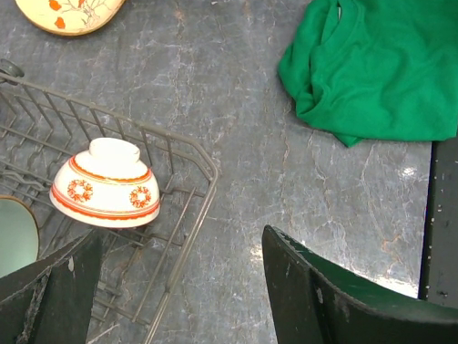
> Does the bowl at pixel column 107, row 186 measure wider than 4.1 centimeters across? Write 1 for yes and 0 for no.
1
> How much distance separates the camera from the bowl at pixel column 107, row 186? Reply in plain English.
I'd say 32.7 centimeters.
